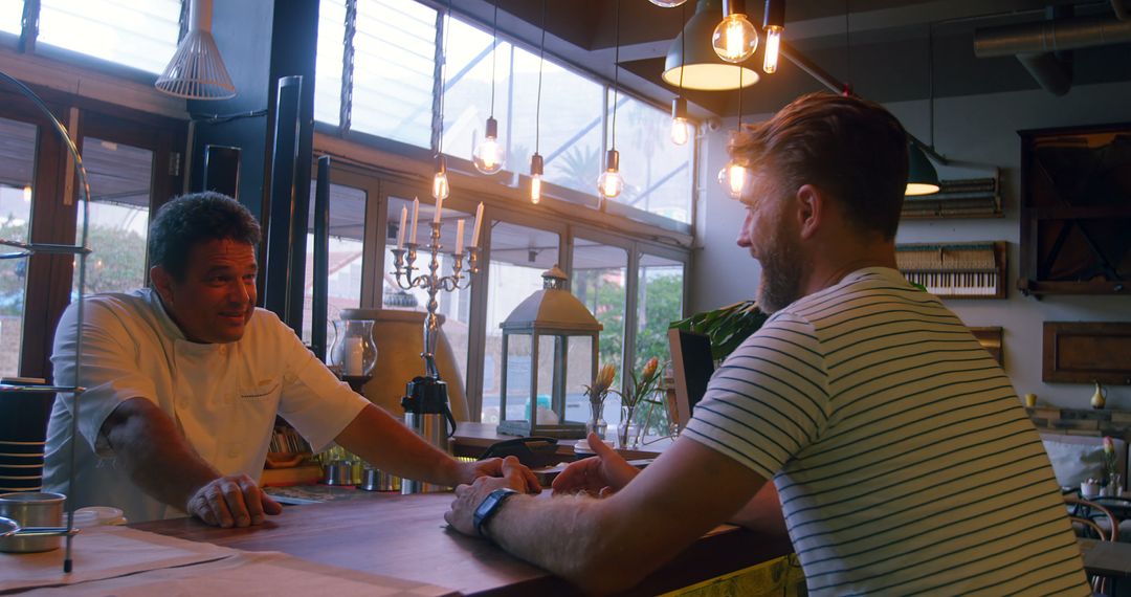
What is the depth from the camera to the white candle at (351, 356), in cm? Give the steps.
Edge pixels: (355, 336), (355, 376)
True size across the line of sight ≈ 13.8 cm
Size in pixels = 376 - 336 = 40 px
Focal length ≈ 980 px
Distance from the camera = focal length × true size / size in pixels = 980 × 13.8 / 40 = 338.1 cm
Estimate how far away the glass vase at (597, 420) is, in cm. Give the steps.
Edge pixels: (602, 400), (602, 439)
True size across the line of sight ≈ 13.7 cm
Size in pixels = 439 - 400 = 39 px
Distance from the camera = focal length × true size / size in pixels = 980 × 13.7 / 39 = 344.3 cm
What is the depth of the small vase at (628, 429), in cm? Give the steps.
Edge pixels: (625, 401), (628, 449)
True size across the line of sight ≈ 17.2 cm
Size in pixels = √((628 - 625)² + (449 - 401)²) = 48 px
Distance from the camera = focal length × true size / size in pixels = 980 × 17.2 / 48 = 351.2 cm
